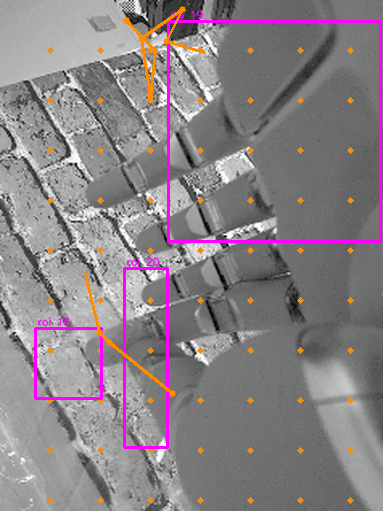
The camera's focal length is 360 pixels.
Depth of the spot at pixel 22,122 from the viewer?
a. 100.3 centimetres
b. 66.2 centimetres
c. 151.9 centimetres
b.
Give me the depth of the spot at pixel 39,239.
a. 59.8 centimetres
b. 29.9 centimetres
a.
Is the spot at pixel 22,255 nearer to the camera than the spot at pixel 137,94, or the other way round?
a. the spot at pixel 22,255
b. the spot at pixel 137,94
a.
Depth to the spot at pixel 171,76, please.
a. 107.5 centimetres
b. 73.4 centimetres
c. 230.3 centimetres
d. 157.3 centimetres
b.
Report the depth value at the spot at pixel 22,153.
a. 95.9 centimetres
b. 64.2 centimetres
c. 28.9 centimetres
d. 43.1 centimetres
b.
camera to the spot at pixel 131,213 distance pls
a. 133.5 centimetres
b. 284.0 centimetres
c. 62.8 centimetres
c.
